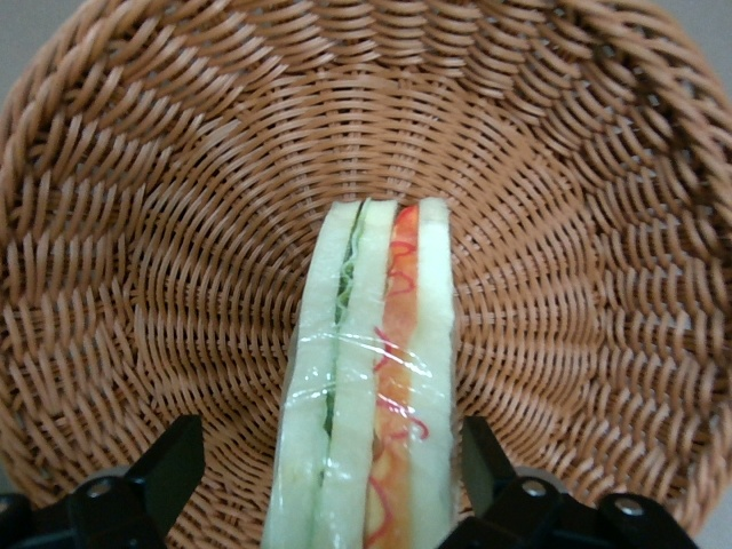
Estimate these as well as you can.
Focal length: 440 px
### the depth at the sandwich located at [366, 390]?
Approx. 5.2 in

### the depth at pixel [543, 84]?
Approx. 6.5 in

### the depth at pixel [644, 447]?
Approx. 7.2 in

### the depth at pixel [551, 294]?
Approx. 7.7 in

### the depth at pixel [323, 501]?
Approx. 4.7 in

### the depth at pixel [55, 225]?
Approx. 6.7 in

